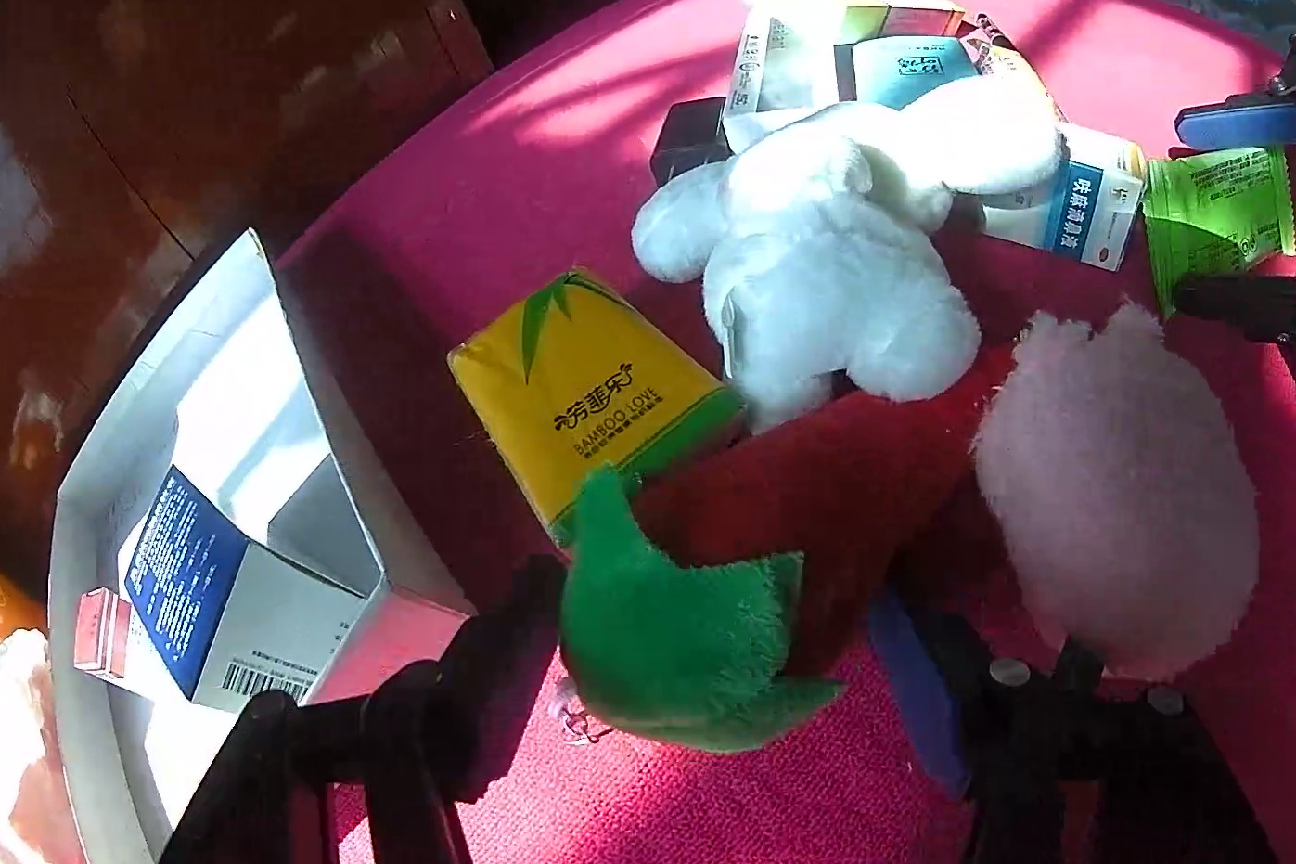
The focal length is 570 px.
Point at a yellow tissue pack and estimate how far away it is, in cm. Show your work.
Location: (589, 393)
Edges: (495, 447), (666, 337)
Size in pixels = sqrt((666 - 495)^2 + (447 - 337)^2) = 203 px
Real size ≈ 5.0 cm
Distance from the camera = focal length * real size / size in pixels = 570 * 5.0 / 203 = 14.0 cm
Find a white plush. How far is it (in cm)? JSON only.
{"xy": [832, 245], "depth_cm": 11.0}
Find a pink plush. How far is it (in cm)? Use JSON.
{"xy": [1119, 486], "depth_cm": 8.0}
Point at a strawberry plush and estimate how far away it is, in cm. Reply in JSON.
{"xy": [720, 524], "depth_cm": 8.9}
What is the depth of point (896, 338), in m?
0.111
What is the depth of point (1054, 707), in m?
0.061
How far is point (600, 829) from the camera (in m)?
0.103
